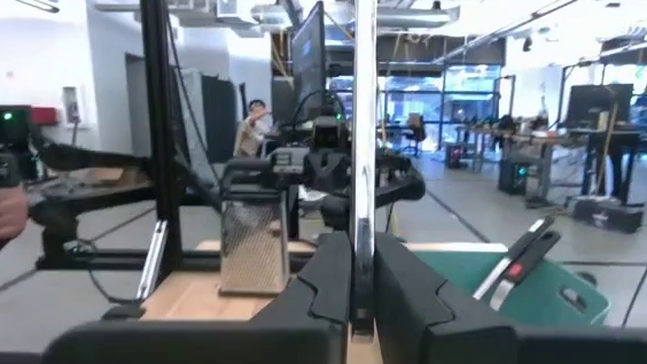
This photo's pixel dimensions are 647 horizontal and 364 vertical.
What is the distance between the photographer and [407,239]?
10.649 ft

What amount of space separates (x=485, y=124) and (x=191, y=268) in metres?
5.367

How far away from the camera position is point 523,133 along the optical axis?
15.662 feet

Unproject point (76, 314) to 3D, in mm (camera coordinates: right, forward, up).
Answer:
(-1337, 2011, -715)

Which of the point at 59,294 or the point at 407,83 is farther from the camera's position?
the point at 407,83

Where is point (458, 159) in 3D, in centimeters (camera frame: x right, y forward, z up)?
(203.3, 555.3, 34.3)

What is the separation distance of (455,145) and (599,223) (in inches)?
89.69

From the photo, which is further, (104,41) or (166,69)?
(104,41)

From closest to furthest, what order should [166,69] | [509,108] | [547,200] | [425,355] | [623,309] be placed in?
1. [425,355]
2. [166,69]
3. [623,309]
4. [547,200]
5. [509,108]

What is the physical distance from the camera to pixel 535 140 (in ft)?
14.994

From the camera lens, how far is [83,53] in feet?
13.823

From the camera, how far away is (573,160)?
181.06 inches

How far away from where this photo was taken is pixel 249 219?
0.655 m

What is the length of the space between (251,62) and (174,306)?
5177mm

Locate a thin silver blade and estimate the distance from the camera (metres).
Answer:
(365, 148), 0.099 metres

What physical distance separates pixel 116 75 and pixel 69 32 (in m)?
0.613

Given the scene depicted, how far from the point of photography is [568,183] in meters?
4.451

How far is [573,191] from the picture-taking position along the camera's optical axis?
4.445m
